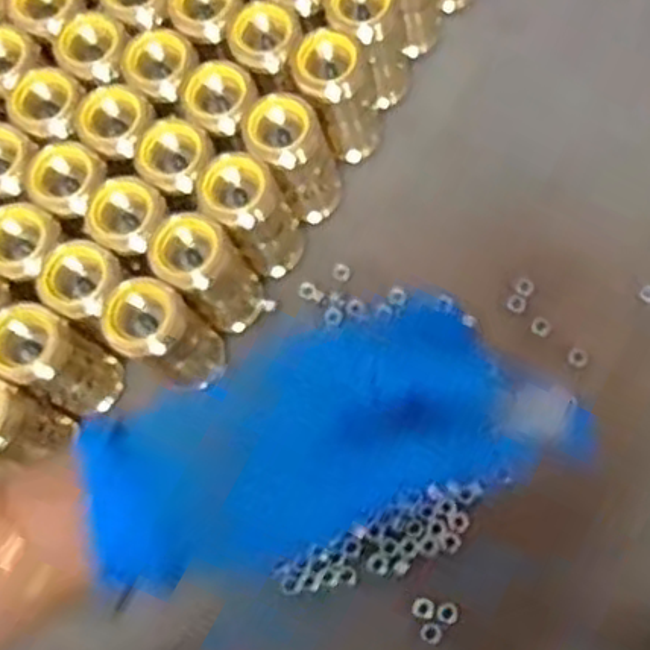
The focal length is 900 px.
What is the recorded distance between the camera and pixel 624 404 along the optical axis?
0.376 m

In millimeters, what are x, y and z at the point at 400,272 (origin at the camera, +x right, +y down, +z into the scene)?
(36, -24, 417)

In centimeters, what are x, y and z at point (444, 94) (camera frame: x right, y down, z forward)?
(6.0, -11.2, 44.1)

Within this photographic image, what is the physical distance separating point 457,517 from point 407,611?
0.043 m

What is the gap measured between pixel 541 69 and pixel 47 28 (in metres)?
0.223

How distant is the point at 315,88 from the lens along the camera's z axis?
400 millimetres

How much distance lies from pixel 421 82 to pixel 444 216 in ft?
0.245

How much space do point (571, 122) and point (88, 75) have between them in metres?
0.216

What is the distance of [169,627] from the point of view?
14.98 inches

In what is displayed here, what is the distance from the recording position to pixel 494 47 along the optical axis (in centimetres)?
44.1

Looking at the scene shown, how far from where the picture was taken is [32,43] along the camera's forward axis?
0.425 metres

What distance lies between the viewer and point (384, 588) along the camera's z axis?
1.216 feet

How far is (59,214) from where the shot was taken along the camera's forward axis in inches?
15.71

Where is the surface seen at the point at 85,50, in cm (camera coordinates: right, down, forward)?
(-10.1, -12.0, 43.0)

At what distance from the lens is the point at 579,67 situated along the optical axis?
42.7 centimetres

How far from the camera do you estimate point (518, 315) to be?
39.8 cm

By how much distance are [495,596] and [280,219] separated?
182 mm

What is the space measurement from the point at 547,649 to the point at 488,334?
137mm
